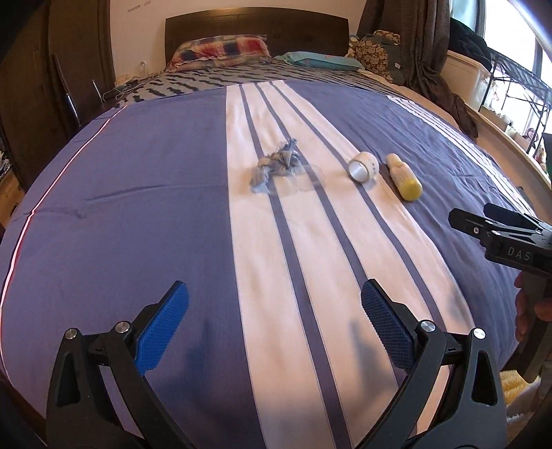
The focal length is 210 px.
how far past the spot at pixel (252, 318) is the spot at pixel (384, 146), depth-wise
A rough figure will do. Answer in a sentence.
Subtracting the depth of the spot at pixel (252, 318) from that of the spot at pixel (384, 146) gives 18 cm.
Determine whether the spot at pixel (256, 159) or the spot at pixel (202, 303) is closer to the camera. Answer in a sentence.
Weighing the spot at pixel (256, 159) against the spot at pixel (202, 303) for camera distance, the nearer is the spot at pixel (202, 303).
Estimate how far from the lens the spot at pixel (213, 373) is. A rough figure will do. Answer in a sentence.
The spot at pixel (213, 373) sits 11 cm from the camera.
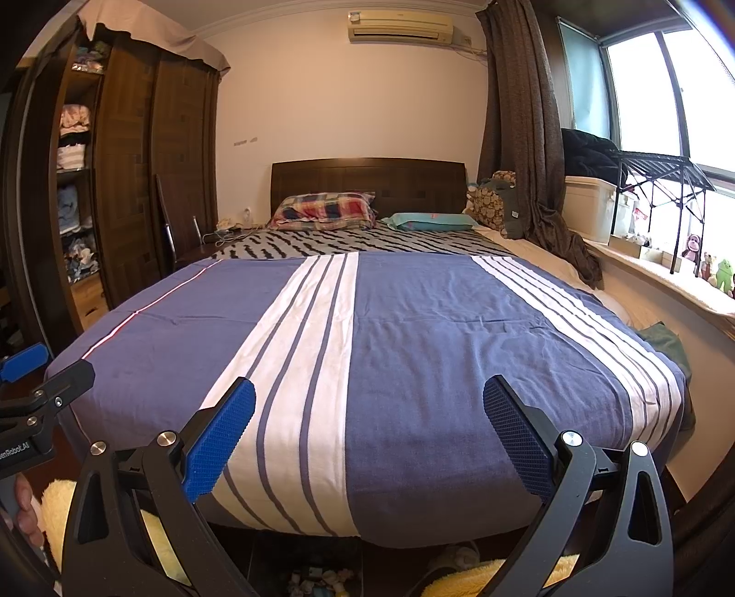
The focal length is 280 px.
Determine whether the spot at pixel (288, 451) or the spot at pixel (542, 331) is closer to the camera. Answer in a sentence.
Weighing the spot at pixel (288, 451) against the spot at pixel (542, 331) for camera distance, the nearer is the spot at pixel (288, 451).
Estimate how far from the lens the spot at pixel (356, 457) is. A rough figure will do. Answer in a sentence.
The spot at pixel (356, 457) sits 28 cm from the camera.
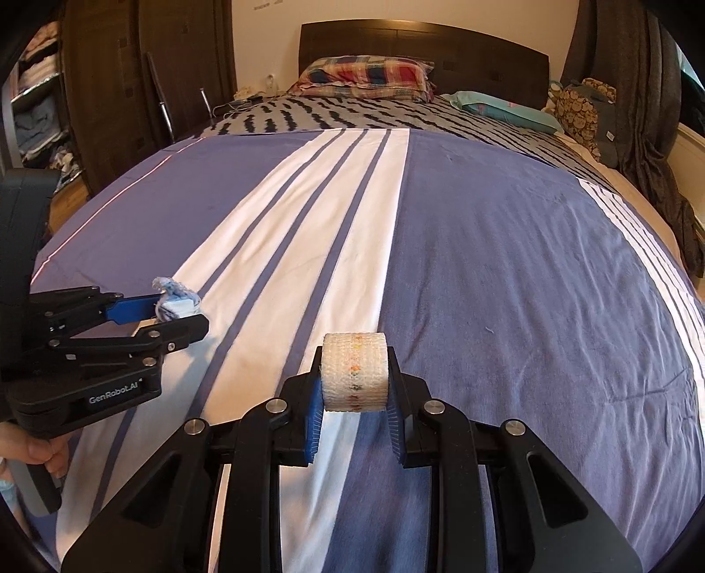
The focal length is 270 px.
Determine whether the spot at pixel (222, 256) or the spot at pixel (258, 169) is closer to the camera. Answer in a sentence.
Weighing the spot at pixel (222, 256) against the spot at pixel (258, 169) for camera distance, the nearer is the spot at pixel (222, 256).
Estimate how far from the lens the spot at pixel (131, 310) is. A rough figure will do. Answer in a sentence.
The spot at pixel (131, 310) sits 14 cm from the camera.
